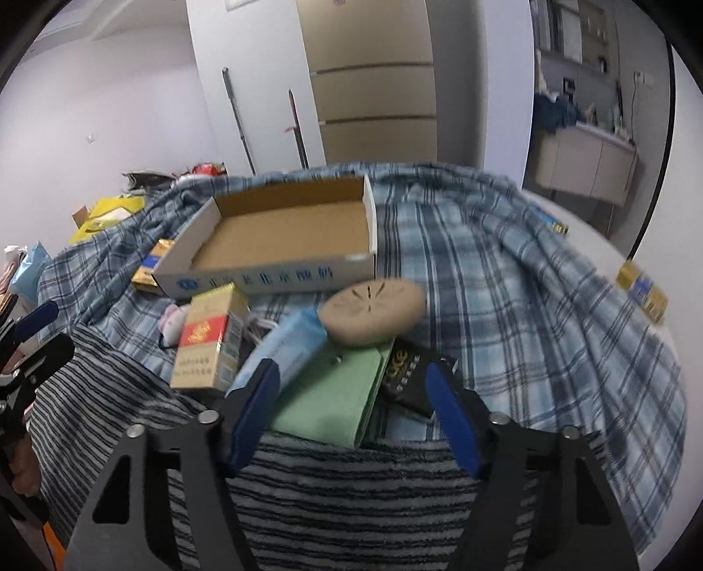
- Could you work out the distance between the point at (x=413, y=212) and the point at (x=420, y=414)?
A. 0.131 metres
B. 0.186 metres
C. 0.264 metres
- C.
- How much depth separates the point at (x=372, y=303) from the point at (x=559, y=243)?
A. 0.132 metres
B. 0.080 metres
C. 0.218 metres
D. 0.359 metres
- B.
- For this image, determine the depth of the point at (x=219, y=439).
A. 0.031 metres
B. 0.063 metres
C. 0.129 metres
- B.
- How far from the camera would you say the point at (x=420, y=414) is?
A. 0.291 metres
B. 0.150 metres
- B.
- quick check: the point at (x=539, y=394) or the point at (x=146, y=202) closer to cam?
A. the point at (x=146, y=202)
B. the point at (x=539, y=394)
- B.
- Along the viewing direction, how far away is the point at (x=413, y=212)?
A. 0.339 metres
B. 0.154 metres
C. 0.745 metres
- A.
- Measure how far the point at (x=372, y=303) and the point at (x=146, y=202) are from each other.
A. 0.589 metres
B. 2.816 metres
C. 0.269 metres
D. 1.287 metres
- A.
